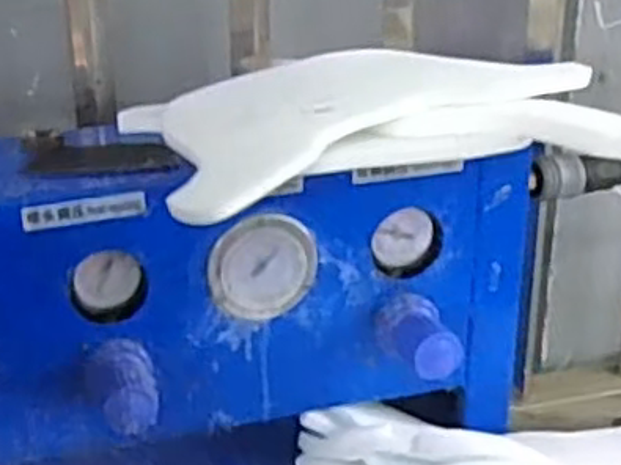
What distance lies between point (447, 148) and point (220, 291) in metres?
0.134

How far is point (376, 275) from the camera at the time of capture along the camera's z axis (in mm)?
511

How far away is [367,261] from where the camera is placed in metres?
0.503

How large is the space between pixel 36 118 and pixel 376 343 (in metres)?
0.323

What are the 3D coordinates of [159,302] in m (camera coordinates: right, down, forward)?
(-0.080, 0.037, 0.465)

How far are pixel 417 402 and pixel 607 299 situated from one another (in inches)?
10.51

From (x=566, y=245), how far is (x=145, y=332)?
406 millimetres

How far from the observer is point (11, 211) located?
0.421m

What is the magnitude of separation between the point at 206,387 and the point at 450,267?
14.8cm

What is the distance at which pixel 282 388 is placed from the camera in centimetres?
51.3

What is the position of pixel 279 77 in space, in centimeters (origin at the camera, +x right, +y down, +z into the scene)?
(-2.0, -8.5, 49.9)

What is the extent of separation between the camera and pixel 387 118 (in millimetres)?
460

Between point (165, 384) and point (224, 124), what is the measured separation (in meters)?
0.141

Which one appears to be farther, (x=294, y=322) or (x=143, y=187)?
(x=294, y=322)

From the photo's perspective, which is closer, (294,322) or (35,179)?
(35,179)

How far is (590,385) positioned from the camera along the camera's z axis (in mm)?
764

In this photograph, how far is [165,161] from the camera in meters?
0.464

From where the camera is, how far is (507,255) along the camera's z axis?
0.532 meters

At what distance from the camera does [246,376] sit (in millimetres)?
501

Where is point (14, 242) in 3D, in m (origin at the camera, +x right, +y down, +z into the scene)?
(-0.146, 0.005, 0.426)
